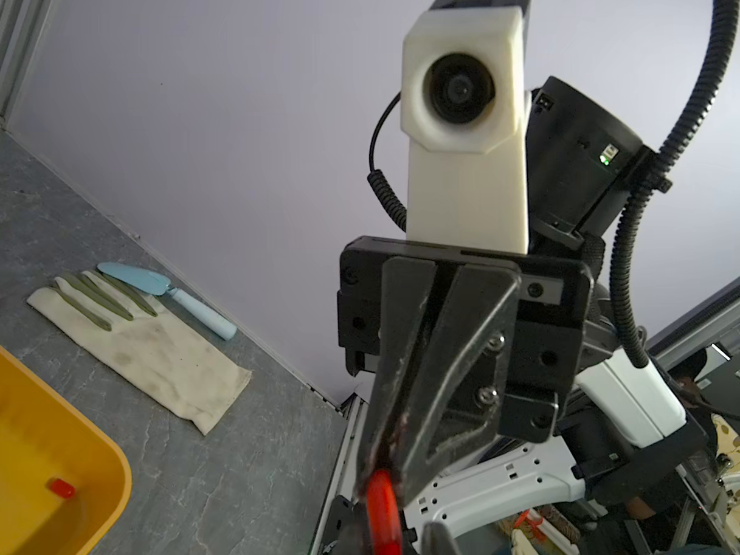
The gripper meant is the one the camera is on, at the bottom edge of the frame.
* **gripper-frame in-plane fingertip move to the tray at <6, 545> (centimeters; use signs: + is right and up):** [-30.8, -21.7]
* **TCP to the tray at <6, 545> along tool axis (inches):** 6.1
